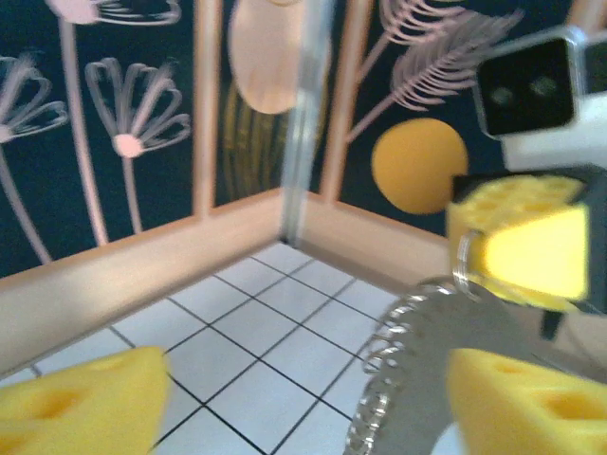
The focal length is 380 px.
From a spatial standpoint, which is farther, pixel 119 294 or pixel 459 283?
pixel 119 294

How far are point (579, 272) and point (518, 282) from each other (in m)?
0.022

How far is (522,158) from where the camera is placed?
0.658 feet

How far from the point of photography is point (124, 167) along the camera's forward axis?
0.510 meters

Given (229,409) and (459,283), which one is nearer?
(459,283)

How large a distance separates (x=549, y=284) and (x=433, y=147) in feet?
1.937

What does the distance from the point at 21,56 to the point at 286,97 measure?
46.2cm

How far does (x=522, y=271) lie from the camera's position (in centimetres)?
12.9

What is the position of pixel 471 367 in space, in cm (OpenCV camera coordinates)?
(3.7, 3.0, 8.1)

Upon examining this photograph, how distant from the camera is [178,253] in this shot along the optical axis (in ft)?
2.126

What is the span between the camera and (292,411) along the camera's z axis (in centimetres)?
44.9

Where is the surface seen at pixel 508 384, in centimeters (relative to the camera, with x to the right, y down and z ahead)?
(4.0, 3.0, 7.2)

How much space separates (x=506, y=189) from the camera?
0.538ft

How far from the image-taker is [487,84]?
0.185 meters

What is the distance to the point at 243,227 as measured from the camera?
2.552ft

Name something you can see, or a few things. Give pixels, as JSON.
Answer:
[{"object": "keyring", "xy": [463, 260]}]

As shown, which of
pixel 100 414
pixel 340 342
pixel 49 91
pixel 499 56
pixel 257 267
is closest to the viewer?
pixel 100 414

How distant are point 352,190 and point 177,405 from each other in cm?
52.4
